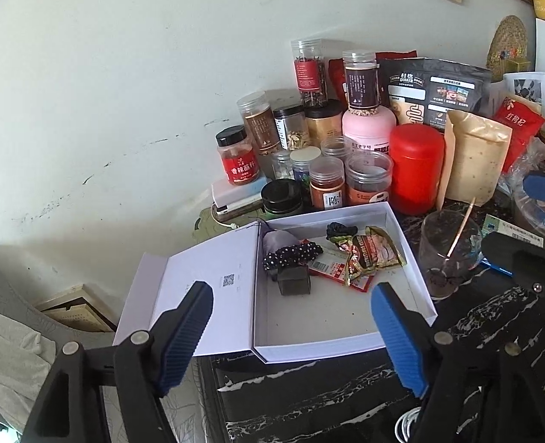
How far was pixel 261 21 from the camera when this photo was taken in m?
0.39

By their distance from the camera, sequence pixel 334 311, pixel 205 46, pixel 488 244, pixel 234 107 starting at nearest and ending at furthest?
pixel 488 244, pixel 334 311, pixel 205 46, pixel 234 107

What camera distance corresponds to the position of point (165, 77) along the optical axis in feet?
1.37

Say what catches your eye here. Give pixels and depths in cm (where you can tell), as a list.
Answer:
- small dark cube [294,282]: 37.2 cm
- grey sofa [7,292]
- red-and-white sachet [331,269]: 39.6 cm
- black hair tie [342,231]
- red canister [416,169]: 38.5 cm
- glass cup [451,252]

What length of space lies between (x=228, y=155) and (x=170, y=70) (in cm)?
20.8

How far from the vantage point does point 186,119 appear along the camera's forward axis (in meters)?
0.48

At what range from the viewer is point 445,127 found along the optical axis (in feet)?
1.14

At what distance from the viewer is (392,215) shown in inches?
15.49

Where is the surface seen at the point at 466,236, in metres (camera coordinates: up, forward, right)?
(-0.022, 0.286, 0.260)

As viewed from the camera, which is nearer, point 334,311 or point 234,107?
point 334,311

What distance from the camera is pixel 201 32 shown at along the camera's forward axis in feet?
1.25

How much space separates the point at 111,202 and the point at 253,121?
375mm

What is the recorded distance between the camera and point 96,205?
52.3 cm

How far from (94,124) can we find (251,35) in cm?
36.0

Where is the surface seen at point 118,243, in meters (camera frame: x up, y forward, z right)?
(-0.060, 0.598, -0.399)

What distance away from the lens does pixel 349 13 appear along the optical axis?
404mm

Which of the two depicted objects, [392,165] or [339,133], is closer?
[392,165]

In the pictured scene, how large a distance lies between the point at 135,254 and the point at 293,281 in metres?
0.47
